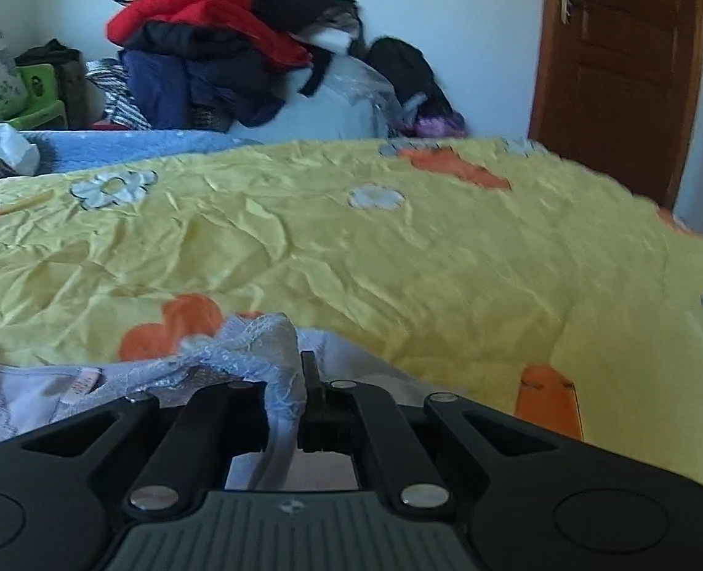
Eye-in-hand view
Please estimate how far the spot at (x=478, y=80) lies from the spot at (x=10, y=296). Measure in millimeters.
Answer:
My estimate is 1906 millimeters.
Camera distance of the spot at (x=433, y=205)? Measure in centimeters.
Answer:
46.5 centimeters or so.
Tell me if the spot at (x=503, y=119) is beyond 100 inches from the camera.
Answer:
Nope
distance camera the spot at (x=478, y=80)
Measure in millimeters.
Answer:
Its depth is about 1767 millimeters.
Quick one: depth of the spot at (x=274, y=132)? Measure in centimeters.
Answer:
About 142.9 centimeters from the camera.
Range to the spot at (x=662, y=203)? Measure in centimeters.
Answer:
191.7 centimeters or so.
